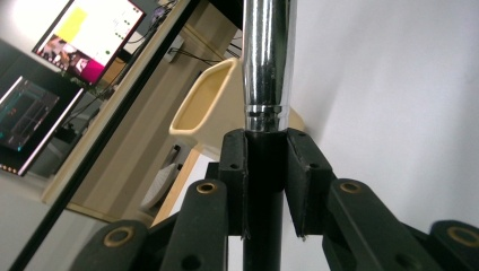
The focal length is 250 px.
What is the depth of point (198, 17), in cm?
153.8
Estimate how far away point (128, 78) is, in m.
1.300
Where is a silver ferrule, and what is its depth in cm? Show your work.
Pixel: (270, 14)
Edge pixels: (243, 66), (292, 66)
Size in the image = 292 - 243 = 49 px
True size: about 1.8 cm
Depth = focal length * true size / size in the image = 250 * 1.8 / 49 = 9.2 cm
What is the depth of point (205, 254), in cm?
4.6
